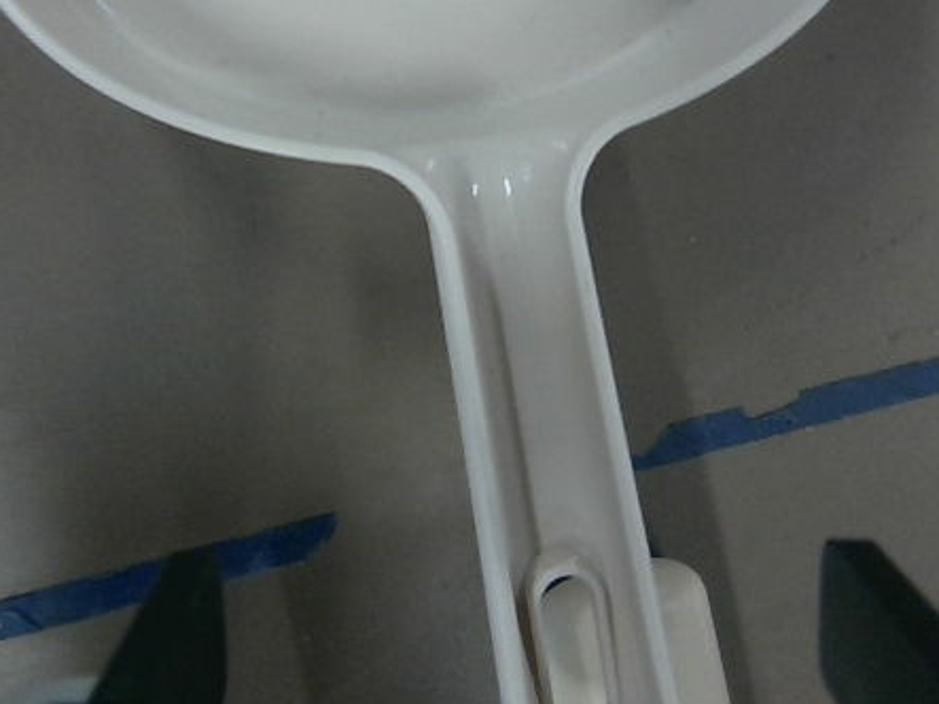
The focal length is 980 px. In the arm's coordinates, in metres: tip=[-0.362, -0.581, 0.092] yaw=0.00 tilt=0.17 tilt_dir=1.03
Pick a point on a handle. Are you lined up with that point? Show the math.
Handle: pixel (581, 649)
Going straight down, the gripper lands at: (500, 543)
Error right in the picture: about 0.015 m
Error up in the picture: about -0.019 m
Picture right, in the arm's axes = (cos(yaw), sin(yaw)) = (cos(0.00), sin(0.00)) = (1.000, 0.000)
Picture up, in the arm's axes = (-sin(yaw), cos(yaw)) = (0.000, 1.000)
Move = error right * picture right + error up * picture up = 0.015 * (1.000, 0.000) + (-0.019) * (0.000, 1.000) = (0.015, -0.019) m
Goal = tip + move = (-0.362, -0.581) + (0.015, -0.019) = (-0.347, -0.600) m
Distance to move = sqrt(0.015^2 + (-0.019)^2) = 0.024 m
Lined up (within 0.02 m)? 0.024 >= 0.02, so no
